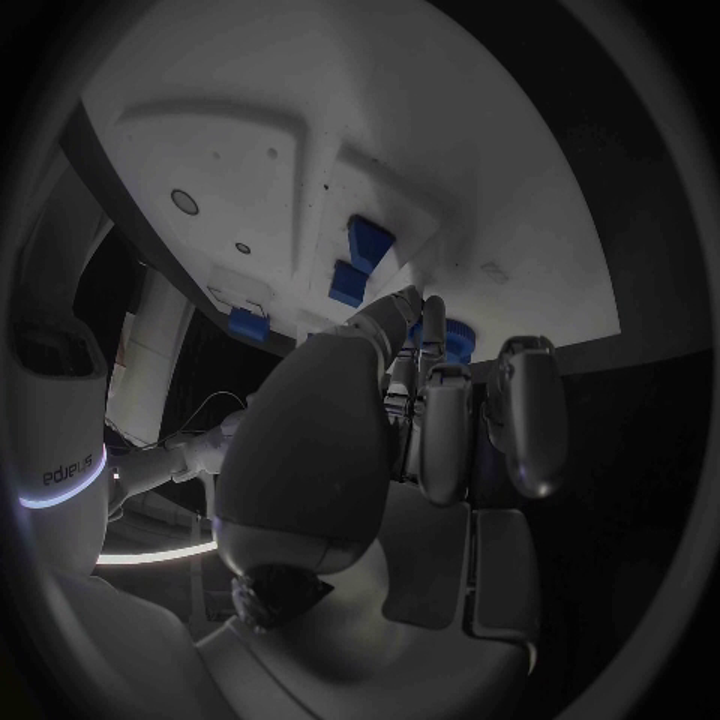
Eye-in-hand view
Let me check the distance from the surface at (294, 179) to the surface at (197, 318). 214.9 cm
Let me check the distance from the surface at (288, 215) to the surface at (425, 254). 7.9 cm
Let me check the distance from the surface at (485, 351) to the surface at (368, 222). 17.9 cm
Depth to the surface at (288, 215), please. 9.6 cm
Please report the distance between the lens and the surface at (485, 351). 20.2 cm
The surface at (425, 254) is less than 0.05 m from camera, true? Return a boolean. false
